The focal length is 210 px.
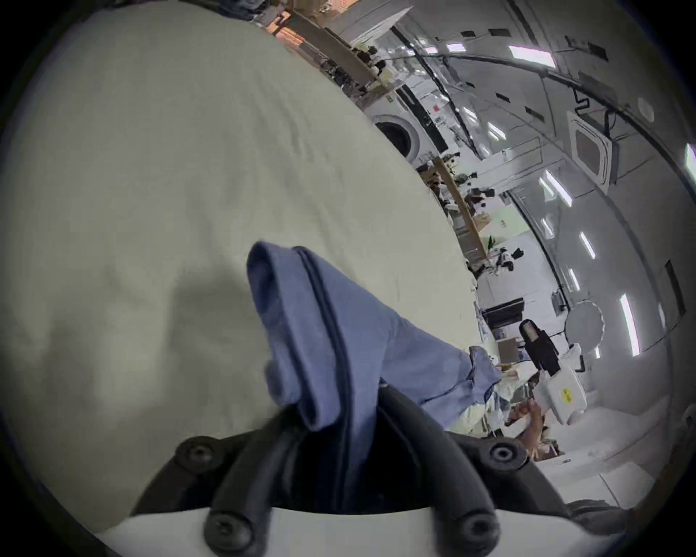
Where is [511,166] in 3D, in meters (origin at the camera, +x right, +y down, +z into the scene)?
(5.158, -3.563, 4.548)

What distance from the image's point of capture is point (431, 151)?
4.028 ft

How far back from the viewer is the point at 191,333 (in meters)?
0.09

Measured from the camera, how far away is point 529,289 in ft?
12.03

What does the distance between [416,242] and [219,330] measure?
41.6 cm

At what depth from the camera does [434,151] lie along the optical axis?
1.22 metres

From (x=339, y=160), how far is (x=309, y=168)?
0.10 m

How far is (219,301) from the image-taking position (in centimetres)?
10.4

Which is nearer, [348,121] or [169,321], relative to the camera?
[169,321]

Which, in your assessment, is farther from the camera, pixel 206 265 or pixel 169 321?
pixel 206 265

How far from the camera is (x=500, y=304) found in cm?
415.2

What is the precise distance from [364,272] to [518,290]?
540.7 centimetres

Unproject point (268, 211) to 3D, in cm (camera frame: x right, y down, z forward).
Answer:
(-6.5, -5.5, 15.3)

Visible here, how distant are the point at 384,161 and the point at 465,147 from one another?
8302 mm

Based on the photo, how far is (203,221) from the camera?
108 millimetres

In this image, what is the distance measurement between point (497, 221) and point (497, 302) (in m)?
2.10

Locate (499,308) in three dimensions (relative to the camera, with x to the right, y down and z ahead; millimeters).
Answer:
(3816, 750, 4294)

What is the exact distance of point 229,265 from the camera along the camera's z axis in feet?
0.38

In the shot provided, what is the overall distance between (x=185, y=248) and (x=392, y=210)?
1.197 ft

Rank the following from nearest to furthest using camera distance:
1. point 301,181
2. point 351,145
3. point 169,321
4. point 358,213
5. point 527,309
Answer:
point 169,321
point 301,181
point 358,213
point 351,145
point 527,309

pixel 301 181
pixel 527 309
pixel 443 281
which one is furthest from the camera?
pixel 527 309

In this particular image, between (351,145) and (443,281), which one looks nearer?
(351,145)

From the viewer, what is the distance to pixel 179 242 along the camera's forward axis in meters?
0.09
